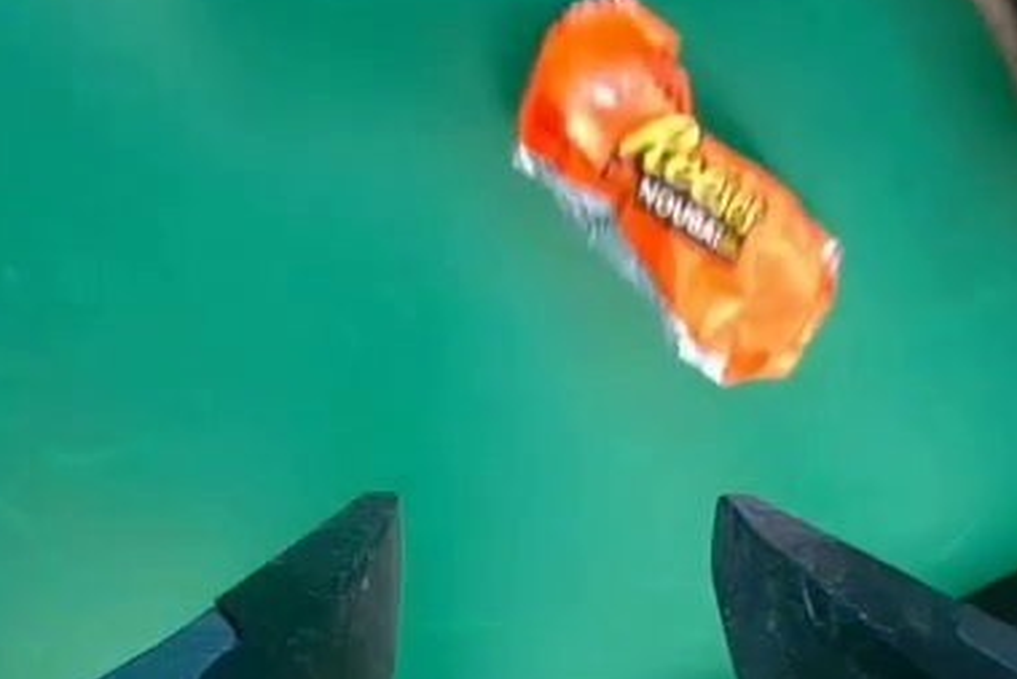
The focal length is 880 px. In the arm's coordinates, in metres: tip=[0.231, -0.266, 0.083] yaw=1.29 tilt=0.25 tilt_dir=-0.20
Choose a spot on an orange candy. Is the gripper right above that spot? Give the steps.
Orange candy: at (712, 237)
Spot straight below the gripper: (539, 256)
Error right in the image ≈ 0.028 m
Error up in the image ≈ 0.015 m
Image right, in the arm's axes = (cos(yaw), sin(yaw)) = (cos(1.29), sin(1.29)) = (0.277, 0.961)
Image up, in the arm's axes = (-sin(yaw), cos(yaw)) = (-0.961, 0.277)
Move = error right · image right + error up · image up = 0.028 · (0.277, 0.961) + 0.015 · (-0.961, 0.277) = (-0.007, 0.031) m
Goal = tip + move = (0.231, -0.266) + (-0.007, 0.031) = (0.224, -0.235) m
Length of the move = √((-0.007)² + 0.031²) = 0.032 m
Lined up (within 0.02 m)? 0.032 ≥ 0.02, so no
